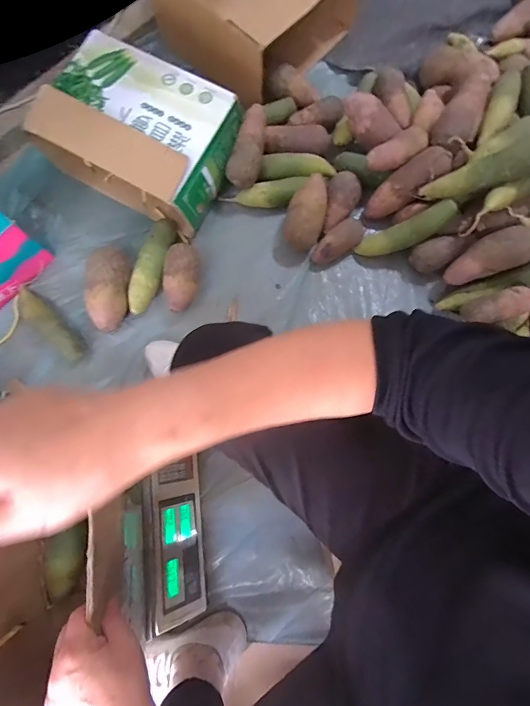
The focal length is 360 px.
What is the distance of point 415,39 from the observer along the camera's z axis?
2.984ft

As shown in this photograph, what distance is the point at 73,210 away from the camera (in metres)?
0.84

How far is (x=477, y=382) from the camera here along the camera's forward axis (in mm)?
195

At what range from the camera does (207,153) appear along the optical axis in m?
0.71

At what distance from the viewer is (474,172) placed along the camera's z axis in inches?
26.71

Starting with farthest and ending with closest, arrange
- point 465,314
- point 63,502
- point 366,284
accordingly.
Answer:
point 366,284
point 465,314
point 63,502

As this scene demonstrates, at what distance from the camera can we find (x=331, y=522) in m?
0.38

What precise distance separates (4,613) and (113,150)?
0.78 meters

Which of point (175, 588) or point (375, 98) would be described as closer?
point (175, 588)

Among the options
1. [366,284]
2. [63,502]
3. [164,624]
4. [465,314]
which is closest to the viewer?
[63,502]

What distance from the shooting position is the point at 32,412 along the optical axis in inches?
7.34

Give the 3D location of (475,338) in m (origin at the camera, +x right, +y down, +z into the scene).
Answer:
(0.127, -0.009, 0.217)

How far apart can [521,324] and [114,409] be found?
84.5 cm

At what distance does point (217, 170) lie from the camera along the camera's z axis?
748mm

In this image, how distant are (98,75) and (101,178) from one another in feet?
0.65

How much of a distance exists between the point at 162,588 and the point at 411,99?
1.13 metres

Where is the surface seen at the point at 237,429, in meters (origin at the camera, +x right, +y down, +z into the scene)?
(-0.016, 0.045, 0.210)

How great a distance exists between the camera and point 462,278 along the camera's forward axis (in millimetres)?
751

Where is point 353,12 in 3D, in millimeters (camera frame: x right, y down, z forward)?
(224, -863, 907)

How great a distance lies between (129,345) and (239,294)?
0.27 metres

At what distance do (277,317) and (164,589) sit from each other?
0.55m

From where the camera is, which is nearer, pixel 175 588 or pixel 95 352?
pixel 175 588

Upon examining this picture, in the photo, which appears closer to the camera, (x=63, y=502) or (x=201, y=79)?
(x=63, y=502)
